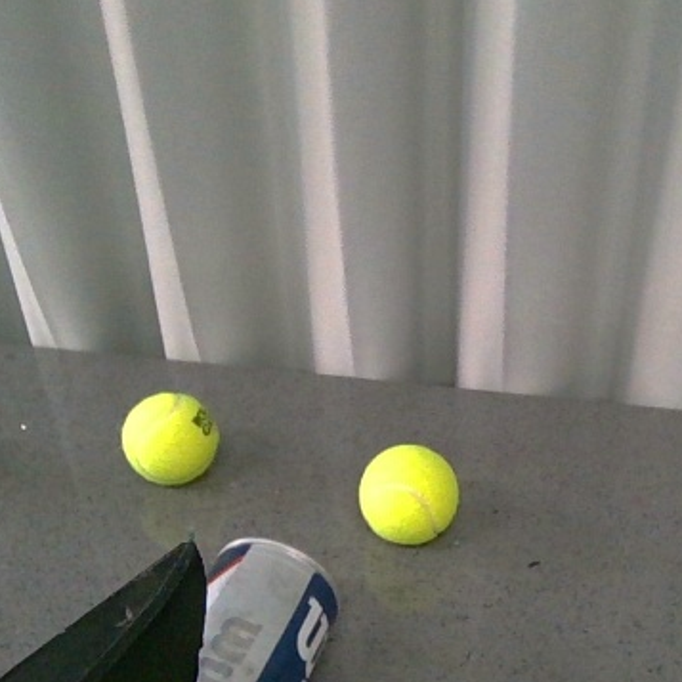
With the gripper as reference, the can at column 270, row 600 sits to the left.
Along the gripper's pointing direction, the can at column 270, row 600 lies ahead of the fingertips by 208 millimeters.
